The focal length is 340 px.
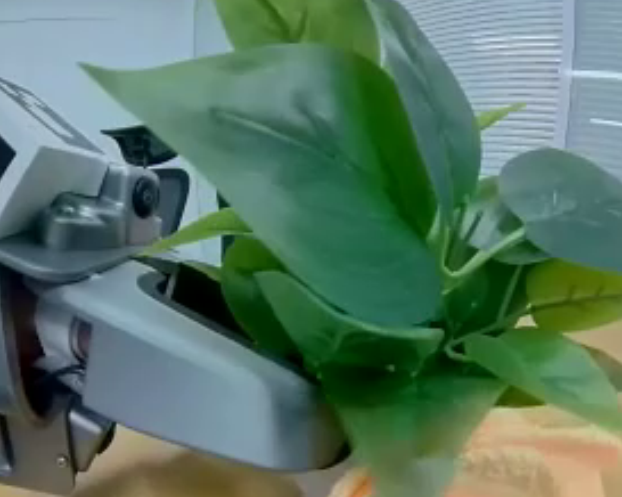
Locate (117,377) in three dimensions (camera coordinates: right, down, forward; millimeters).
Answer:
(-57, 34, 90)

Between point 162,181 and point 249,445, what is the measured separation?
128.3 centimetres

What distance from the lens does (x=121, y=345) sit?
0.09 m

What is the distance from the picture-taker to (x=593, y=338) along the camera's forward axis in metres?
0.39

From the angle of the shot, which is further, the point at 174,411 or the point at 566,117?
the point at 566,117

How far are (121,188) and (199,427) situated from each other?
0.352 feet

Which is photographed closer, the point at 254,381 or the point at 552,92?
the point at 254,381

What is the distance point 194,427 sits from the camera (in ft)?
0.28

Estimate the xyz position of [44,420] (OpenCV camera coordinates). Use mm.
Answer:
(-107, 58, 107)

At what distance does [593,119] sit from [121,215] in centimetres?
99.6

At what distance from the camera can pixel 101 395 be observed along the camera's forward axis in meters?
0.09

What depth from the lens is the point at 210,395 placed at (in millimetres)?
86

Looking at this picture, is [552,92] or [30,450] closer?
[30,450]

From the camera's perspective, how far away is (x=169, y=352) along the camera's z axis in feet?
0.29

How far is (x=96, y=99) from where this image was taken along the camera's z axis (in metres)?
2.19

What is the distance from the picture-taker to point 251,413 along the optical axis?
0.09 metres

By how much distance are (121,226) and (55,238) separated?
3.1 cm

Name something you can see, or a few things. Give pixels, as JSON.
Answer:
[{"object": "orange cloth", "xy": [538, 477]}]
